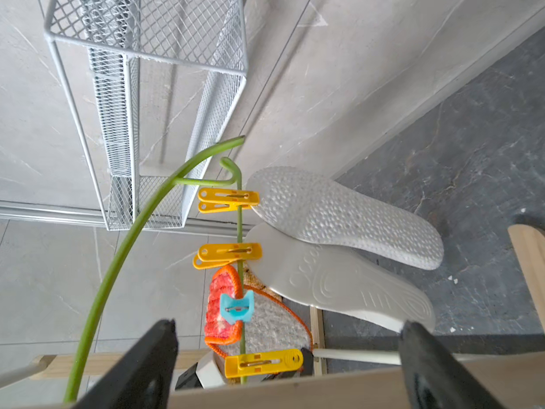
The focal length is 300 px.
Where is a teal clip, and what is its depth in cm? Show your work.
Location: (236, 307)
Edges: (220, 310), (254, 305)
Apparent span = √((254 − 220)² + (310 − 305)²) = 34 px
Physical span ≈ 2.8 cm
Depth = focal length × physical span / apparent span = 300 × 2.8 / 34 = 24.7 cm
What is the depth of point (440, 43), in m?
0.35
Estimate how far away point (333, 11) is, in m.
0.32
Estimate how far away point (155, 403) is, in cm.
8.2
